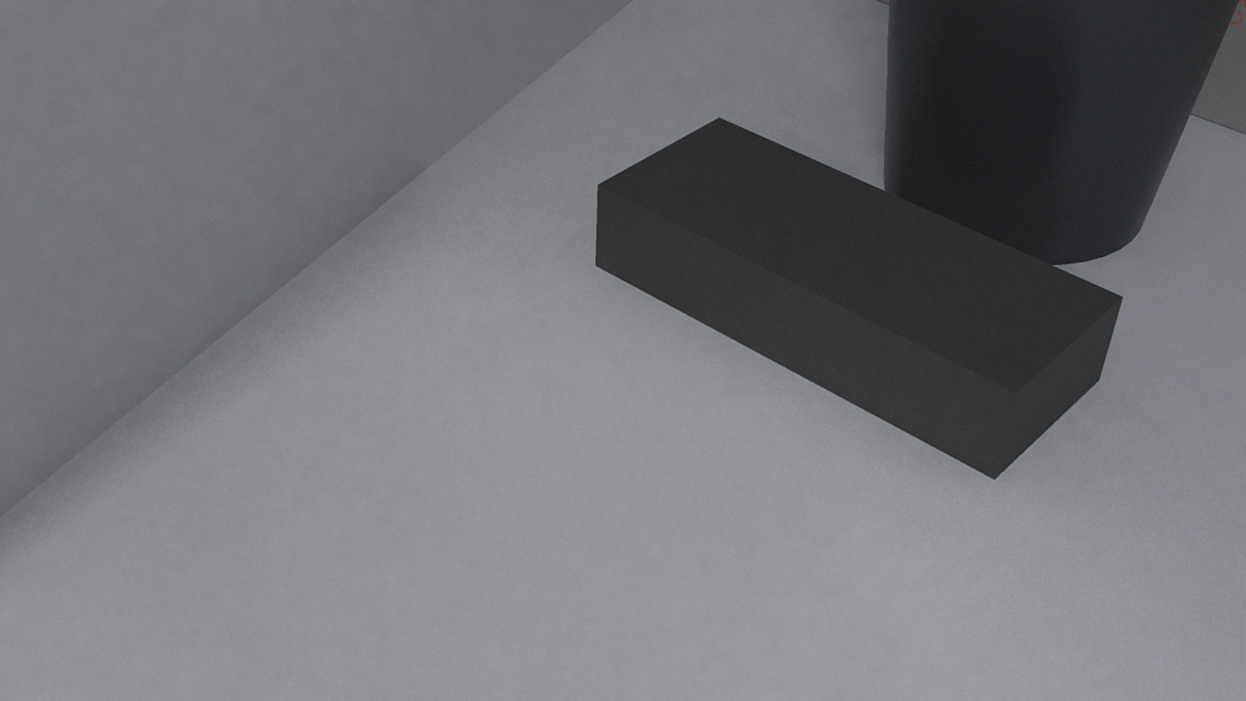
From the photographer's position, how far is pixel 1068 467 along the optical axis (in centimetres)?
26.7

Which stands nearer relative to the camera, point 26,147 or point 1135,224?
point 26,147

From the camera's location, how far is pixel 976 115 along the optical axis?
0.980 ft

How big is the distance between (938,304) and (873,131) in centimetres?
9.9

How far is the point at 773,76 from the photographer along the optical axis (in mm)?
380

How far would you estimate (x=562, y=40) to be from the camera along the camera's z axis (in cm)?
38.1

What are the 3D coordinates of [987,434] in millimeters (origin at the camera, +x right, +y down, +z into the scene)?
(62, 14, 261)

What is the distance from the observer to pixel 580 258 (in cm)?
31.4

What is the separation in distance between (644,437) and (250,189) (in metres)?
0.09

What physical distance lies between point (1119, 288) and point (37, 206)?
20.6 cm

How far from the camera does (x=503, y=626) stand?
0.23m

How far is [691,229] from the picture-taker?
28.8 cm

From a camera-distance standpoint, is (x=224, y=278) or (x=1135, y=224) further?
(x=1135, y=224)

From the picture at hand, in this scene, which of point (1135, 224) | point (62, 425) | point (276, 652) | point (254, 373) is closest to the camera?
point (276, 652)

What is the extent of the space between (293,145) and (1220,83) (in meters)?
0.22

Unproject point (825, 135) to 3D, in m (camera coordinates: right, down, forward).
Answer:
(0.047, -0.050, 0.358)

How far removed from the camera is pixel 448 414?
0.896 feet

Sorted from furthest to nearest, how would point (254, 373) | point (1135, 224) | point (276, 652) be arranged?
point (1135, 224) > point (254, 373) > point (276, 652)

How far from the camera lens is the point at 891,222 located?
0.960ft

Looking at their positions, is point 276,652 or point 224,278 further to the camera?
point 224,278

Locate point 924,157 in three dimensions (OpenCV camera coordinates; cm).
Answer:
(6.2, -4.0, 31.5)

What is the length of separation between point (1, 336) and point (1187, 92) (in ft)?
0.72

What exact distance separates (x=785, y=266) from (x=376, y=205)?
9.5cm
